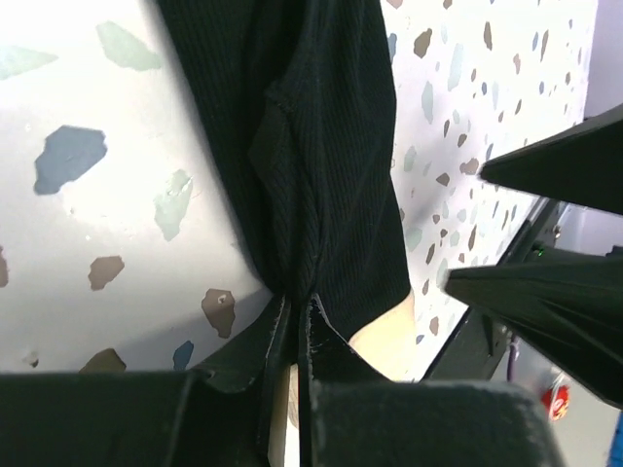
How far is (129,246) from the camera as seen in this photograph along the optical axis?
0.10 meters

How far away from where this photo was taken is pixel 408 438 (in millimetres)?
30

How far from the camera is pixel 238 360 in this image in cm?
8.0

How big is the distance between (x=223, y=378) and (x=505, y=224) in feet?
1.11

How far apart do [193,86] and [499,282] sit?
132 millimetres

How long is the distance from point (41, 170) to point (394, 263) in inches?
5.71

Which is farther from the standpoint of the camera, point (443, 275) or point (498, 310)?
point (443, 275)

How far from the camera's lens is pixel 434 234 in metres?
0.24

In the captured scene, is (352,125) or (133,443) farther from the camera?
(352,125)

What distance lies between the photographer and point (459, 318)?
310 mm

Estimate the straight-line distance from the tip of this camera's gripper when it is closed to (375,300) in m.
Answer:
0.05

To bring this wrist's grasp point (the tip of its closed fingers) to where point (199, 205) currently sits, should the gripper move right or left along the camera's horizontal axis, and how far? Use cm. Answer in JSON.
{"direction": "left", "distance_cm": 2.8}

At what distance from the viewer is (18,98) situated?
80 millimetres

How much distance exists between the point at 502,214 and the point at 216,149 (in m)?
0.29

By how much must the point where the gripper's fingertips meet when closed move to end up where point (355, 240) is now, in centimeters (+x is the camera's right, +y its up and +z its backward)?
(2.4, 2.3, -1.5)

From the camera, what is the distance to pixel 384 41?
153 mm

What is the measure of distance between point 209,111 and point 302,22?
0.148 ft

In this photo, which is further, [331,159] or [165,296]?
[331,159]

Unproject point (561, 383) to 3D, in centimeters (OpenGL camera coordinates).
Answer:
(44.5, -26.9, -68.6)

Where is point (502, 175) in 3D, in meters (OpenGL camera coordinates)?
(0.105, 0.035, -0.214)

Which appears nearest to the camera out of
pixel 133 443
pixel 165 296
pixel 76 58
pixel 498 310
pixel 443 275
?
pixel 133 443

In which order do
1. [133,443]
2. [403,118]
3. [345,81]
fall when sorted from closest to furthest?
1. [133,443]
2. [345,81]
3. [403,118]

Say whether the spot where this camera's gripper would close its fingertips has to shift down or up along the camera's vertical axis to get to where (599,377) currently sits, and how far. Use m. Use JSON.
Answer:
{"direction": "down", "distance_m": 0.031}

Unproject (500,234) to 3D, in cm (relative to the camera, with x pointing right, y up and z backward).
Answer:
(16.7, 0.1, -34.4)

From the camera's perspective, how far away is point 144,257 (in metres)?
0.11

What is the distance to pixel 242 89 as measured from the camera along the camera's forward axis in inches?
4.58

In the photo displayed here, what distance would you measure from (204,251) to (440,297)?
0.20m
